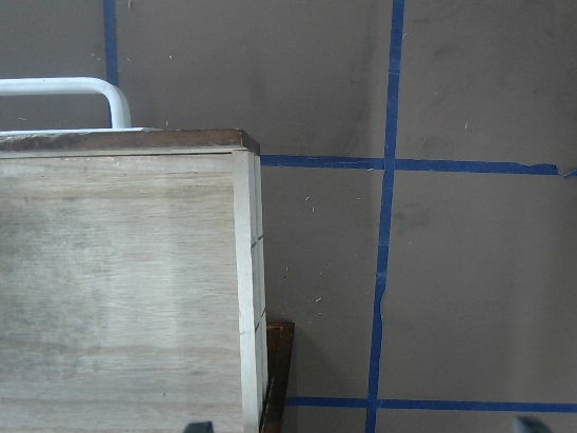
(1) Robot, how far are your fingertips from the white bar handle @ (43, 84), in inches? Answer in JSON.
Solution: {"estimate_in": 11}
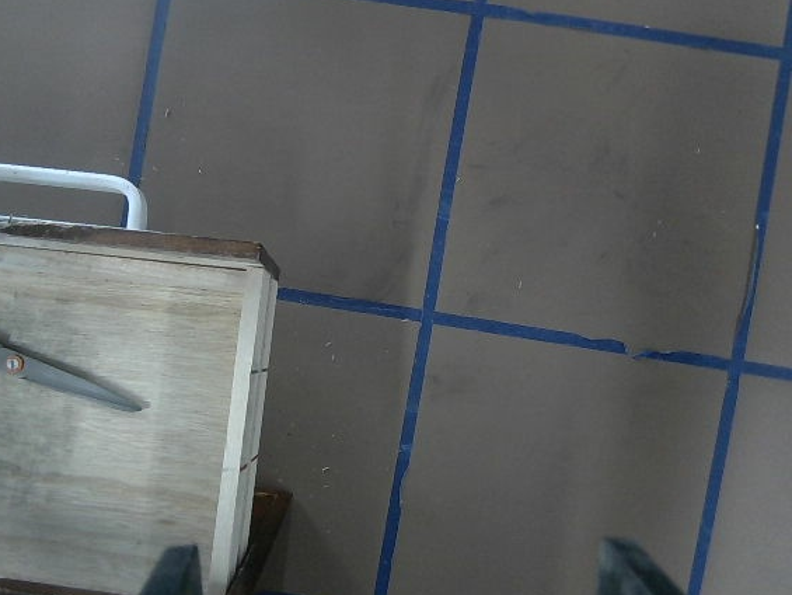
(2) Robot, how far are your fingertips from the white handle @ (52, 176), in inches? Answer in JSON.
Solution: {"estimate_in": 12}
